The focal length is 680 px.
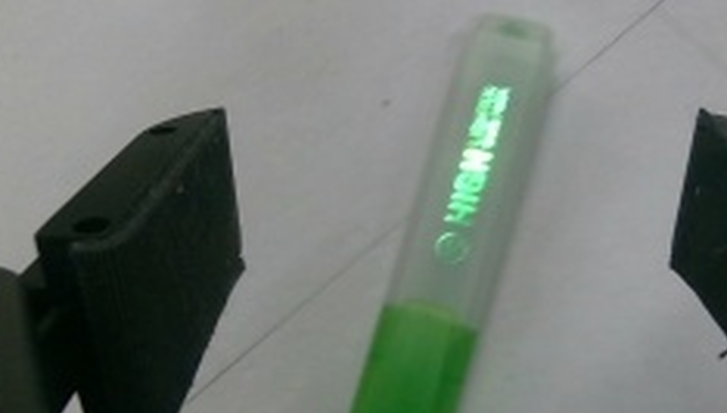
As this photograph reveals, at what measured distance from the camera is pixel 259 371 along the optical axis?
0.17 metres

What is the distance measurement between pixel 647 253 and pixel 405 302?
0.206 feet

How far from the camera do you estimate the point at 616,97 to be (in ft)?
0.58

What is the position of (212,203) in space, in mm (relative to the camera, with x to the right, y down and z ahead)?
(-23, 0, 105)

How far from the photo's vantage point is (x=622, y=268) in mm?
165

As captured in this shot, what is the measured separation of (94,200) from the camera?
0.09m

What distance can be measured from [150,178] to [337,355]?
0.09 meters

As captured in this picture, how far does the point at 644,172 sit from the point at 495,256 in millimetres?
45

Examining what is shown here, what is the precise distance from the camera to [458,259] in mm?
165

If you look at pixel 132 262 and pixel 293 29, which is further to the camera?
pixel 293 29

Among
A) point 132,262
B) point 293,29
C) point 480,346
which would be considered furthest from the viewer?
point 293,29

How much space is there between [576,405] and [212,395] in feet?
0.30

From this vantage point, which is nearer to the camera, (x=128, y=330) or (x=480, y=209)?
(x=128, y=330)

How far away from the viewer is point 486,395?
0.16m

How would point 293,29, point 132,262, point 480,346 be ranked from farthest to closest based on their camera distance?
point 293,29
point 480,346
point 132,262

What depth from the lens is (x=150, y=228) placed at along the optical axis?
3.33 inches

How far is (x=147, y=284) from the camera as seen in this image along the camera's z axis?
0.08m

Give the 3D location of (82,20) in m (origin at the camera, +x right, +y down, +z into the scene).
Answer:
(-0.085, -0.057, 0.213)

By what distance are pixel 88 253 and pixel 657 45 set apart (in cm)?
15.9

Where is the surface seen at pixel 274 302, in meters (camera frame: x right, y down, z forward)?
(-0.023, 0.025, 0.179)

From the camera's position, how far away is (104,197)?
0.285 ft

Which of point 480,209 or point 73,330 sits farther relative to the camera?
point 480,209
